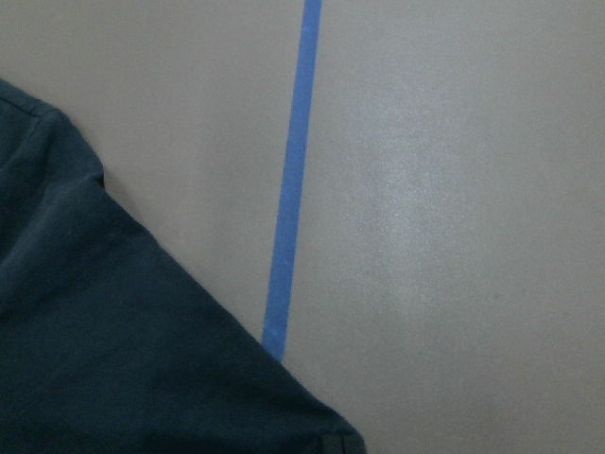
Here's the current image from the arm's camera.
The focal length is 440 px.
Camera-to-spot at pixel (x=190, y=287) range in millimeters? No need to be exact. Digits only.
190
does the spot at pixel (x=61, y=230) exceed 80 mm in distance from the camera
yes
Compute the depth difference, the spot at pixel (x=259, y=81) minus the spot at pixel (x=418, y=411). Measure in millimeters. No need to be exact. Digits only.
72
Would the spot at pixel (x=590, y=227) be more than 100 mm from the camera in this shot?
yes
How far off is the spot at pixel (x=29, y=380) from whoever took this picture in millimeters? No need to be exact. Digits only.
178
